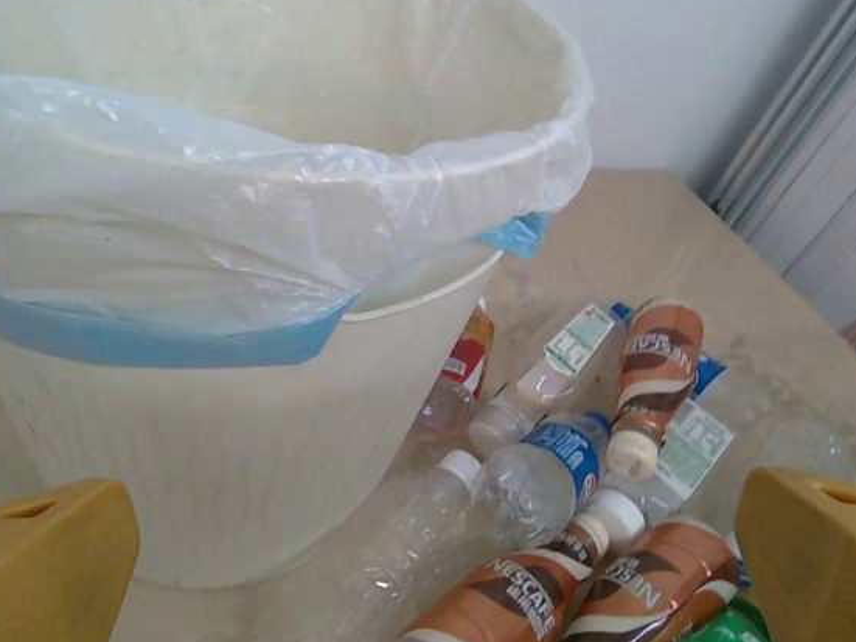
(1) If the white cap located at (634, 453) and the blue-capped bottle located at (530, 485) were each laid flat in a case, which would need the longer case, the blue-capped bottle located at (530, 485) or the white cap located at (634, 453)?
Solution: The blue-capped bottle
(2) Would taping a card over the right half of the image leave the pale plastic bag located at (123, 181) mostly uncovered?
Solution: Yes
